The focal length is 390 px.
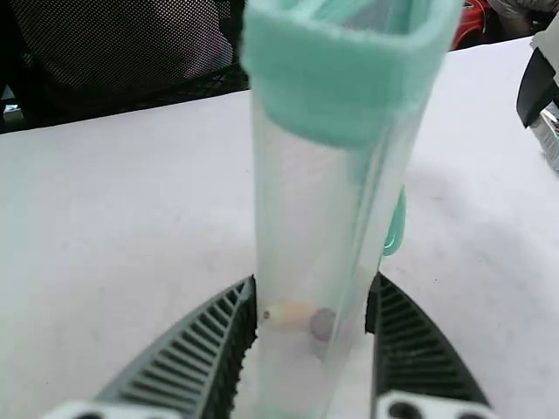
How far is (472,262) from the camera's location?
27.3 cm

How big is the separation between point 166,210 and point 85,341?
0.117 m

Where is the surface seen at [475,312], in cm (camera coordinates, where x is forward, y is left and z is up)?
(24.7, -12.2, -6.3)

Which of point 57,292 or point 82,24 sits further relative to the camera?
point 82,24

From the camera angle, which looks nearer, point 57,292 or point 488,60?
point 57,292

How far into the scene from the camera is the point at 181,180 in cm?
35.4

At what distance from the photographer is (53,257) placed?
0.302 meters

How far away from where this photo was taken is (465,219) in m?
0.300

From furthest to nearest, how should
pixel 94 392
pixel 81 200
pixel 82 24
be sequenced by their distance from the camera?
pixel 82 24
pixel 81 200
pixel 94 392

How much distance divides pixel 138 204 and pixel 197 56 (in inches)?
13.28

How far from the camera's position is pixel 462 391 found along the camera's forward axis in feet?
0.267

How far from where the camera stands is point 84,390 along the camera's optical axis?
231mm

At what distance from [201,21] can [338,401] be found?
526mm

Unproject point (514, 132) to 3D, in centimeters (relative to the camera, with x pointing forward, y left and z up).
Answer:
(36.7, -21.7, 7.4)

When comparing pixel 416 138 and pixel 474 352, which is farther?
pixel 416 138

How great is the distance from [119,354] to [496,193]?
30.0 centimetres

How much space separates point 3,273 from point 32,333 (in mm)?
66

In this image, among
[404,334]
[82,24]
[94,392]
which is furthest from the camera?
[82,24]

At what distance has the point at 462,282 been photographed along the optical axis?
10.36 inches

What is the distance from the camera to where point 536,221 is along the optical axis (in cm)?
29.4

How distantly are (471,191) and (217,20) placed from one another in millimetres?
438

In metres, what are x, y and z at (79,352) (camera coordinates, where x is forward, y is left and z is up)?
(0.248, 0.126, -0.088)

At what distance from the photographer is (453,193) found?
0.320m
